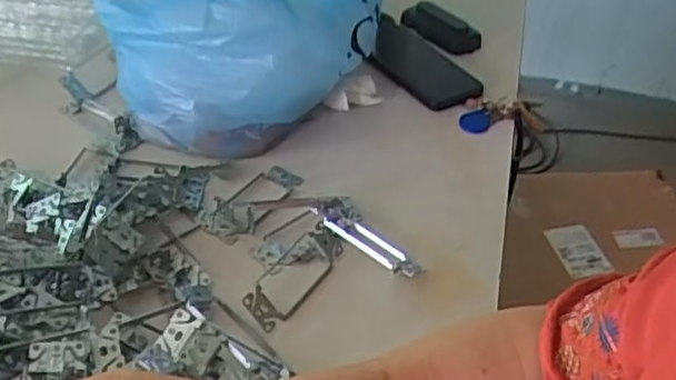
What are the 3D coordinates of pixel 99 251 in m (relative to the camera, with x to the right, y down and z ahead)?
(-0.177, 0.046, 0.514)

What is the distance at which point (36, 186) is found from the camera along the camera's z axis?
0.581 m

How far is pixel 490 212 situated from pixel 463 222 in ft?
0.094

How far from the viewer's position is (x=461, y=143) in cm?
70.4

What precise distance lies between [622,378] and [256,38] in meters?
0.410

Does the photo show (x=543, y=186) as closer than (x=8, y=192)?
No

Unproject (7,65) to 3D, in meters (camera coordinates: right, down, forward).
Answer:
(-0.339, -0.128, 0.711)

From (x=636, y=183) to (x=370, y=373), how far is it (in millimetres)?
932

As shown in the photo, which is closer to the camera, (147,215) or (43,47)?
(147,215)

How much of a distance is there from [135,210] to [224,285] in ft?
0.329

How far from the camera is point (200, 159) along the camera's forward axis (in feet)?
2.183

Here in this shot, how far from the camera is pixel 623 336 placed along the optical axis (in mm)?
368

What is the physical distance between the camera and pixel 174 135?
2.155ft

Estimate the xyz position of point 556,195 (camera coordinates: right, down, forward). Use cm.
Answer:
(35.7, 0.8, 113.3)

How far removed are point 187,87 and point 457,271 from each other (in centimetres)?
29.7

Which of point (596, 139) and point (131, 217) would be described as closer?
point (131, 217)

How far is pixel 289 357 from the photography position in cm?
51.5

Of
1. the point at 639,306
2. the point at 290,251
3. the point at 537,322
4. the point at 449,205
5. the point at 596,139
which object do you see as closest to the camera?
the point at 639,306

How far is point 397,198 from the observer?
64.0cm

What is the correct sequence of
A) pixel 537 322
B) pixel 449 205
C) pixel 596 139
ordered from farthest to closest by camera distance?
pixel 596 139, pixel 449 205, pixel 537 322

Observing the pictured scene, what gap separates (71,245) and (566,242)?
2.625ft

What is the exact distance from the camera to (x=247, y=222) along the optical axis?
0.592 meters

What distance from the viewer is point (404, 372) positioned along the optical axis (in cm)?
39.5
